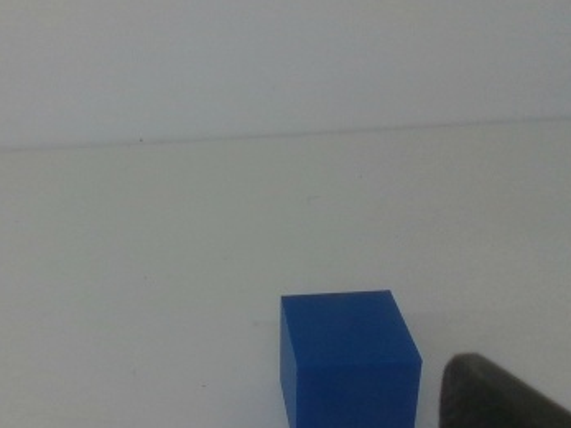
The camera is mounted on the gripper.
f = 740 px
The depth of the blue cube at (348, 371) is 11.8 inches.
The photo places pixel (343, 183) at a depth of 21.9 inches.
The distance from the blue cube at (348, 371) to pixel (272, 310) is 4.9 inches.
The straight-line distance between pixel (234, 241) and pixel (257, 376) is 5.2 inches.
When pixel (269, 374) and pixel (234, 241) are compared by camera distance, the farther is pixel (234, 241).
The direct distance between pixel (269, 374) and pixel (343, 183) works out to 8.6 inches.
